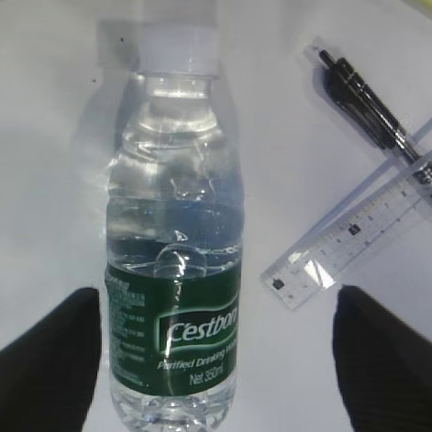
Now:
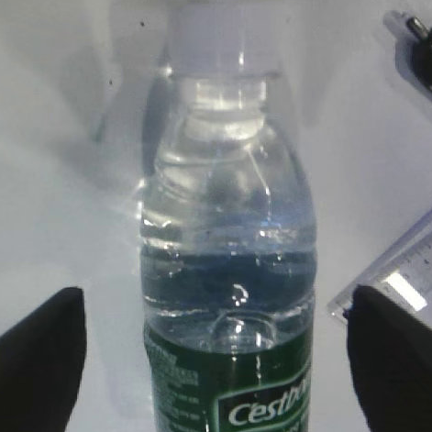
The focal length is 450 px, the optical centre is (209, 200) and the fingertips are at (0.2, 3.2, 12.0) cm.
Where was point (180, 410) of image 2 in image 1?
[129, 329]
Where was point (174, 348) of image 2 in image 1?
[127, 277]
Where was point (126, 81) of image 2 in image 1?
[106, 80]
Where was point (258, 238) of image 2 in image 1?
[198, 192]
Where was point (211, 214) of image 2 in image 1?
[164, 171]
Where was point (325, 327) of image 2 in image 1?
[256, 293]
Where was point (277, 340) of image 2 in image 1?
[208, 273]
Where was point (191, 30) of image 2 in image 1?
[156, 41]
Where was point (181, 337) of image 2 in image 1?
[133, 267]
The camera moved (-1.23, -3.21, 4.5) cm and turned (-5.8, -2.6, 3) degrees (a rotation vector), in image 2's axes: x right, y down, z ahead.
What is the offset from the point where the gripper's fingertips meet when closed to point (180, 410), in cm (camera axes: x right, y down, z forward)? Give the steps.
Match in image 1: (129, 329)
Lens distortion: small
With the camera's turn undone = (129, 329) rotated by (5.8, 2.6, -3) degrees = (157, 284)
Parallax in y = 284 − 410 = -126 px
Pixels from centre = 284 − 200 = 84 px
Depth = (focal length × move down − pixels from centre × move ahead) ÷ parallax = (450 × (-3.21) − 84 × 4.5) ÷ (-126) = (-1444.5 − 378) ÷ (-126) = -1822.5 ÷ (-126) = 14.5 cm
Right of the camera = (x − centre x) × depth ÷ focal length = (180 − 209) × 14.5 ÷ 450 = -0.9 cm
Down from the camera = (y − centre y) × depth ÷ focal length = (410 − 200) × 14.5 ÷ 450 = 6.8 cm
From the fingertips = (right, down, depth) − fingertips = (-0.9, 6.8, 14.5) − (0.2, 3.2, 12.0) = (-1.1, 3.6, 2.5) cm
Between the fingers? no
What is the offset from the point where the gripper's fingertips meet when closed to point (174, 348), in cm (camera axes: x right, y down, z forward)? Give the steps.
Match in image 1: (127, 277)
Lens distortion: small
With the camera's turn undone = (127, 277) rotated by (5.8, 2.6, -3) degrees = (152, 234)
Parallax in y = 234 − 348 = -114 px
Pixels from centre = 234 − 200 = 34 px
Depth = (focal length × move down − pixels from centre × move ahead) ÷ parallax = (450 × (-3.21) − 34 × 4.5) ÷ (-114) = (-1444.5 − 153) ÷ (-114) = -1597.5 ÷ (-114) = 14.0 cm
Right of the camera = (x − centre x) × depth ÷ focal length = (174 − 209) × 14.0 ÷ 450 = -1.1 cm
Down from the camera = (y − centre y) × depth ÷ focal length = (348 − 200) × 14.0 ÷ 450 = 4.6 cm
From the fingertips = (right, down, depth) − fingertips = (-1.1, 4.6, 14.0) − (0.2, 3.2, 12.0) = (-1.3, 1.4, 2.0) cm
Between the fingers? no
